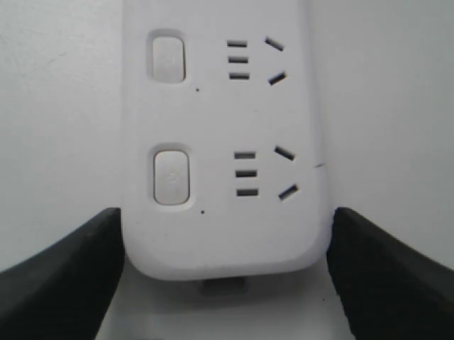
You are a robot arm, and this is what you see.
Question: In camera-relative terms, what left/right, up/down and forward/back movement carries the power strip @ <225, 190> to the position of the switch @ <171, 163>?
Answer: 1.8 centimetres left, 0.9 centimetres up, 0.0 centimetres forward

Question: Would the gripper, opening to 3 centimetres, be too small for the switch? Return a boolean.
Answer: false

